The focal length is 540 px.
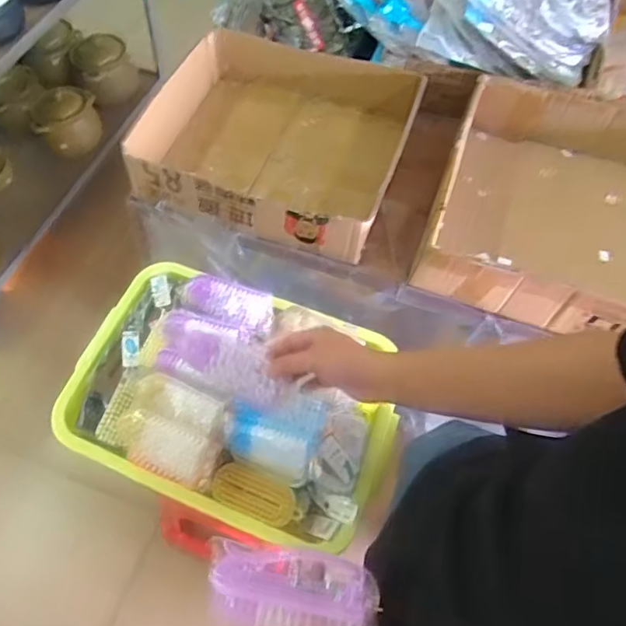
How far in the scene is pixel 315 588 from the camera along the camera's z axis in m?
0.524

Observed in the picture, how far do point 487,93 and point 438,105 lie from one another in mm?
96

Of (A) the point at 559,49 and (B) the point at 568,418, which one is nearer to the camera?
(B) the point at 568,418

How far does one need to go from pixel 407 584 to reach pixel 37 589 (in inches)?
51.80

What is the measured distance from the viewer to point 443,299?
0.981 metres

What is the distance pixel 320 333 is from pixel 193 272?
1.387 feet

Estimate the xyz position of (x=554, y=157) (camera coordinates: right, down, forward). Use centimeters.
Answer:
(48.8, -32.3, 116.9)

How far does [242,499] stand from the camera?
2.612 ft

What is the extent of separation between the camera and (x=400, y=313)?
105.2 centimetres

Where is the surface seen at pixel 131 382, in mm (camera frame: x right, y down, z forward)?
(-276, 105, 807)

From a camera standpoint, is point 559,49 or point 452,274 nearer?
point 452,274

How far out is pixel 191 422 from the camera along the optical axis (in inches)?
30.11

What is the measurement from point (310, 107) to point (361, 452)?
2.404 feet

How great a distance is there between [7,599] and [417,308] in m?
1.318

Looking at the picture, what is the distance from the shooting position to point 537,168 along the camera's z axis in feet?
3.756

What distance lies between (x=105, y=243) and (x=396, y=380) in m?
1.355

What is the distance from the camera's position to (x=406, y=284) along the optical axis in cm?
98.4

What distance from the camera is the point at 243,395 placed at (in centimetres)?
65.6

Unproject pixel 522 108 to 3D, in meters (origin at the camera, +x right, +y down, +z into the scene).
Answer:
(0.409, -0.408, 1.112)

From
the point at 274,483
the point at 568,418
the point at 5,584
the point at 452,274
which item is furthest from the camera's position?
the point at 5,584

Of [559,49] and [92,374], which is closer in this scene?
[92,374]

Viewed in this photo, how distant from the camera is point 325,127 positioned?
3.653 ft

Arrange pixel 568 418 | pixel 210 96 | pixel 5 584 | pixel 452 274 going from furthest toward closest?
pixel 5 584, pixel 210 96, pixel 452 274, pixel 568 418
